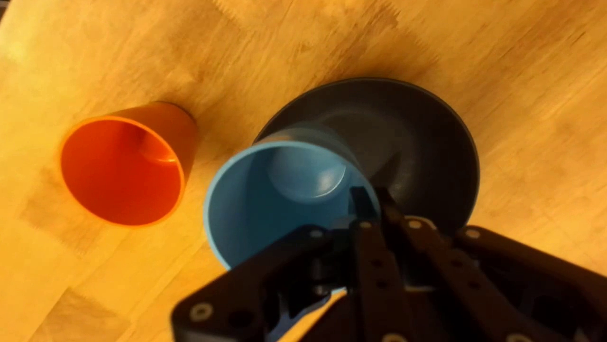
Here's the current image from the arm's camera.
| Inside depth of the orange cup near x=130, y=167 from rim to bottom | 3.3 inches |
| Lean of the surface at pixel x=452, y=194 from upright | 21° |
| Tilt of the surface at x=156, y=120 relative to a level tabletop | 82° |
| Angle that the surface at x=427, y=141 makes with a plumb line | 26° |
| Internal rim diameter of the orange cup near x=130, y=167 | 2.8 inches |
